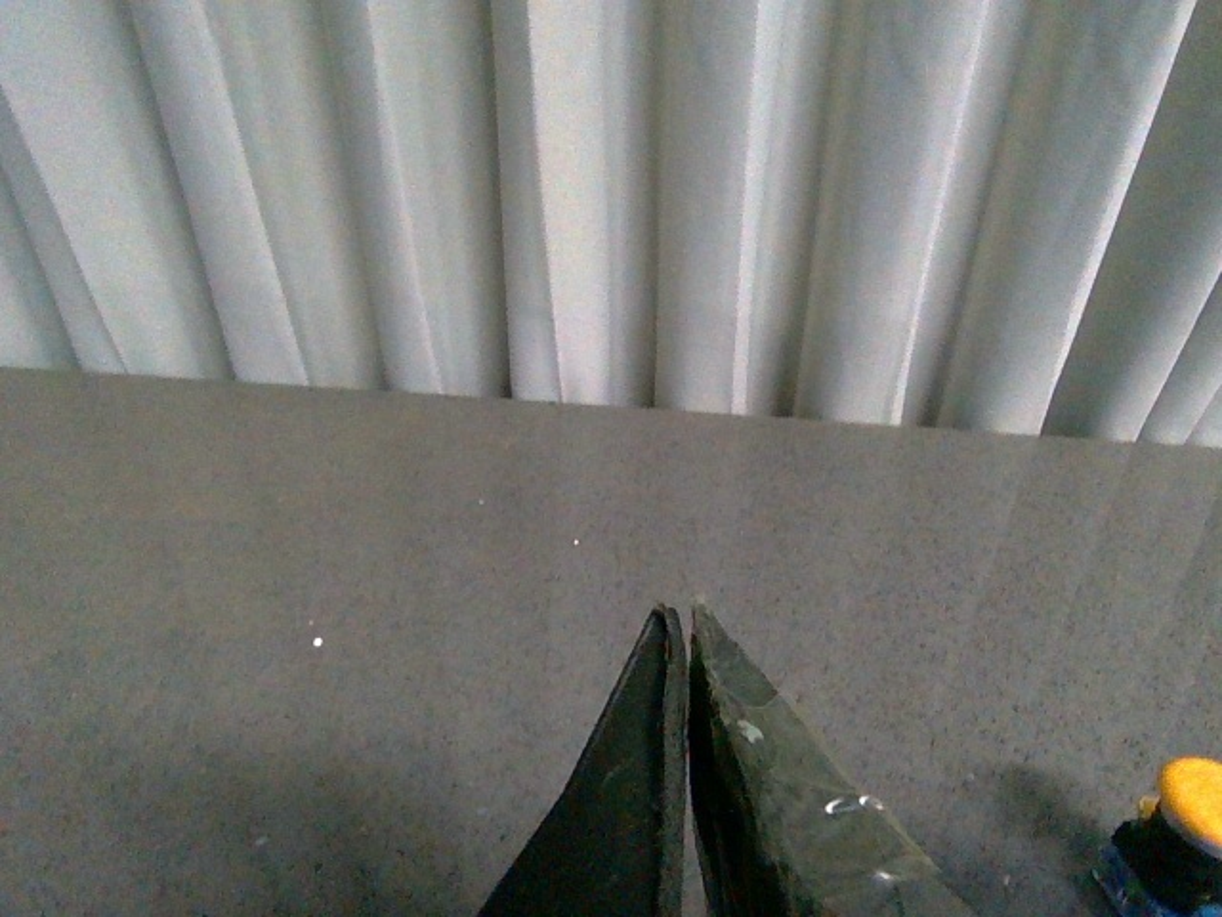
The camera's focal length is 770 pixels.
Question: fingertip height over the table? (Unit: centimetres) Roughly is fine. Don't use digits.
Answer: Twenty-four centimetres.

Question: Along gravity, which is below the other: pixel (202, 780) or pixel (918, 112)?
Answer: Pixel (202, 780).

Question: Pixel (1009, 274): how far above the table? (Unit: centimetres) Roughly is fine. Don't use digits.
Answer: Fourteen centimetres.

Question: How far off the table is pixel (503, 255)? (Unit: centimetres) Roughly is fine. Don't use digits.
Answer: Fourteen centimetres.

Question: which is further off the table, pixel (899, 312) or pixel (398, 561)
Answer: Pixel (899, 312).

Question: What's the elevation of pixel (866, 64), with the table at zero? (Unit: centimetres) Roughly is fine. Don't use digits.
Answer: Twenty-nine centimetres.

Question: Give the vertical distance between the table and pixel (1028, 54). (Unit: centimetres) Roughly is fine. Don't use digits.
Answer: Thirty centimetres.

